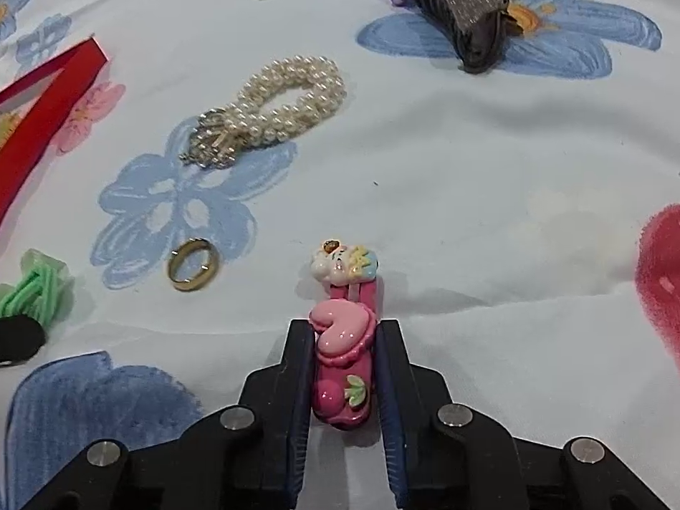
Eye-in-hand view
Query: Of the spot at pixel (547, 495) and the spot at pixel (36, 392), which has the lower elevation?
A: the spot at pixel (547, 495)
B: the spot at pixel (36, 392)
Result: B
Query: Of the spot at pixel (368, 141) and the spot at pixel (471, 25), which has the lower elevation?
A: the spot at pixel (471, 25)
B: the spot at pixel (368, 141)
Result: B
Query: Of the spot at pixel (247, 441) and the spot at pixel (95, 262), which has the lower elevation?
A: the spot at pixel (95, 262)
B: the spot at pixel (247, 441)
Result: A
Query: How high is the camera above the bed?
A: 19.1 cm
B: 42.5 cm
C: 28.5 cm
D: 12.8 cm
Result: D
